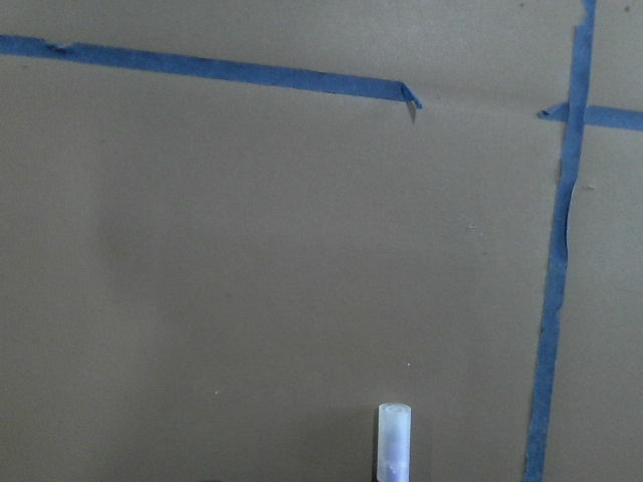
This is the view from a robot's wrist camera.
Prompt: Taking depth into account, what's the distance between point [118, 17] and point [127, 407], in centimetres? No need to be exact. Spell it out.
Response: twenty centimetres

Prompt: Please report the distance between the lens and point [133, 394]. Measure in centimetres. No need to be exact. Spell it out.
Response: twenty-three centimetres

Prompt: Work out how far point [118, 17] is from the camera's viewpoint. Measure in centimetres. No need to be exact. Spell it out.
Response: twenty-three centimetres

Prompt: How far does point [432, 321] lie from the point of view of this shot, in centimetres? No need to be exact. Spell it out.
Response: twenty-four centimetres

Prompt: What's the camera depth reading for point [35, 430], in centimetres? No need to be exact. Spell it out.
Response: twenty-three centimetres

